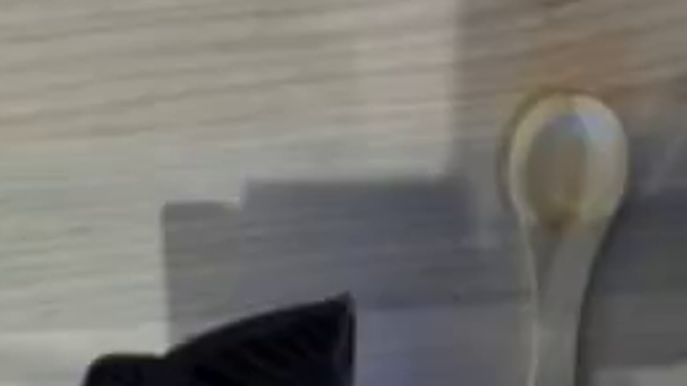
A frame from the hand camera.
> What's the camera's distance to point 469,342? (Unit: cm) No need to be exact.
Roughly 23 cm.
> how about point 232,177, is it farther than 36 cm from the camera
No.
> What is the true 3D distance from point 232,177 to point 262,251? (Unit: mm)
18 mm or so.
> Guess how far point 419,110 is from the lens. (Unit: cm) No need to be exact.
It's about 21 cm away.
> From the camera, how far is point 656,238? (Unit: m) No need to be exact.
That's 0.22 m.
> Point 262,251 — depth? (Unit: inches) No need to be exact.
I'd estimate 9 in.
